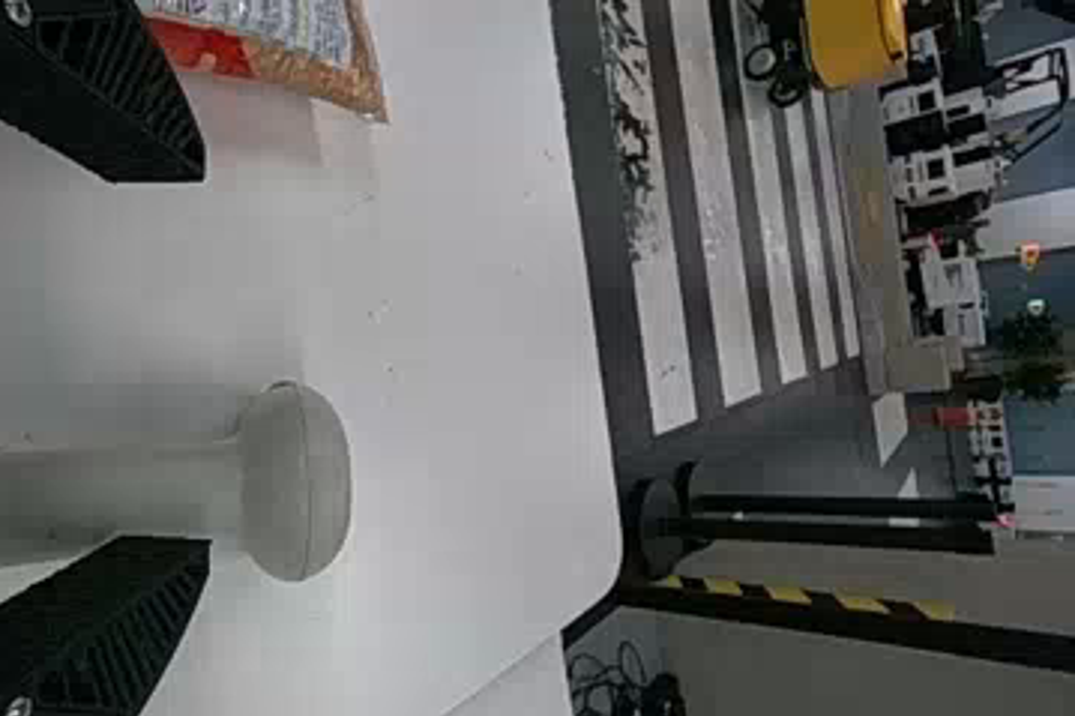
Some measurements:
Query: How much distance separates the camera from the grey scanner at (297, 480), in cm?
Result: It's 19.6 centimetres away.
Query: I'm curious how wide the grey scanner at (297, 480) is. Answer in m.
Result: Around 0.033 metres, I'd say.
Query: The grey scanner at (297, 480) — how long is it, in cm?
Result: It's about 6.3 centimetres long.
